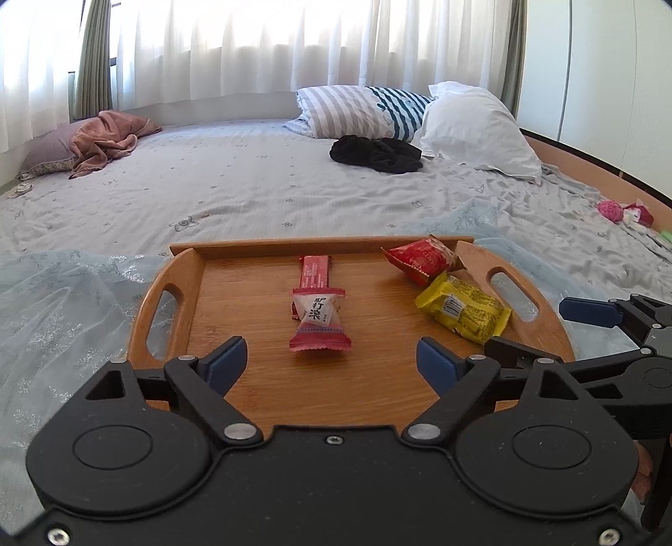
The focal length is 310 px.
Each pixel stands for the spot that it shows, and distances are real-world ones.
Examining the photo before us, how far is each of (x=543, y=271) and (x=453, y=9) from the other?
5.640 ft

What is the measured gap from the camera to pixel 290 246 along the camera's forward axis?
34.3 centimetres

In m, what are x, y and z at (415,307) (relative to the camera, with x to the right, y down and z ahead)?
(0.076, 0.040, 0.291)

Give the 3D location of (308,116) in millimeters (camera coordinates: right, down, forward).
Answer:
(-96, -541, 1056)

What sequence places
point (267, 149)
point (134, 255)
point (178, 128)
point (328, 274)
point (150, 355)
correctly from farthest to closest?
1. point (178, 128)
2. point (267, 149)
3. point (134, 255)
4. point (328, 274)
5. point (150, 355)

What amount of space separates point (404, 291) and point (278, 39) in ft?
4.94

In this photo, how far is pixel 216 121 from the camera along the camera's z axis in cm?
139.2

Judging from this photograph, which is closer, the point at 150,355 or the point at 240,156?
the point at 150,355

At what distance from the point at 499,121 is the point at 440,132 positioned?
220 millimetres

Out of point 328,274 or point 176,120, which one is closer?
point 328,274

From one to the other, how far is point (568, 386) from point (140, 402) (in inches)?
4.69

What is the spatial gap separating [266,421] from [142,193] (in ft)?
1.78

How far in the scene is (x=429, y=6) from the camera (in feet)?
4.00

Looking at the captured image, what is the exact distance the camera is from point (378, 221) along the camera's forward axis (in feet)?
1.53

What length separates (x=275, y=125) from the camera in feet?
4.13

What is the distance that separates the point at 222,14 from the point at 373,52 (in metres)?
0.79

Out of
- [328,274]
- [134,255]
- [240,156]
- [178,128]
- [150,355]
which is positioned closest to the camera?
[150,355]

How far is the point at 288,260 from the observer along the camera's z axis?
1.113ft

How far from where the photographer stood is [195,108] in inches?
52.48

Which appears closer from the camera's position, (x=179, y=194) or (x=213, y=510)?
(x=213, y=510)

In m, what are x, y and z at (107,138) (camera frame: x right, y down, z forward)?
(-0.836, -0.464, 0.857)

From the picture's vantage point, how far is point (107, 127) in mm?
921

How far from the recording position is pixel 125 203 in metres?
0.48
